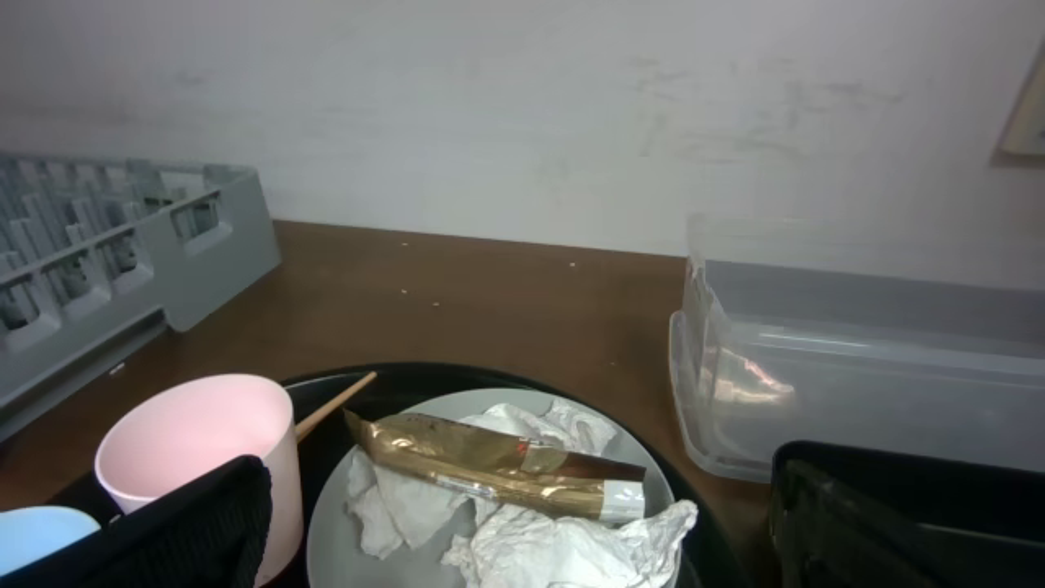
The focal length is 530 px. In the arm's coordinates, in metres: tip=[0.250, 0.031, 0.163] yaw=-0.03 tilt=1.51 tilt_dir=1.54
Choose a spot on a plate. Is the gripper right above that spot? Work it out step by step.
Plate: at (412, 562)
Going straight down, the gripper lands: below the image
Offset right in the image ~ -0.052 m
Offset up in the image ~ 0.103 m
Image right, in the arm's axes = (cos(yaw), sin(yaw)) = (cos(-0.03), sin(-0.03)) = (1.000, -0.030)
Image up, in the arm's axes = (-sin(yaw), cos(yaw)) = (0.030, 1.000)
Move = offset right * image right + offset up * image up = -0.052 * (1.000, -0.030) + 0.103 * (0.030, 1.000) = (-0.049, 0.105) m
New position = tip + move = (0.250, 0.031) + (-0.049, 0.105) = (0.201, 0.136) m
Distance to move = sqrt((-0.049)**2 + 0.105**2) = 0.116 m
Lined up (within 0.02 m)? 0.116 >= 0.02, so no
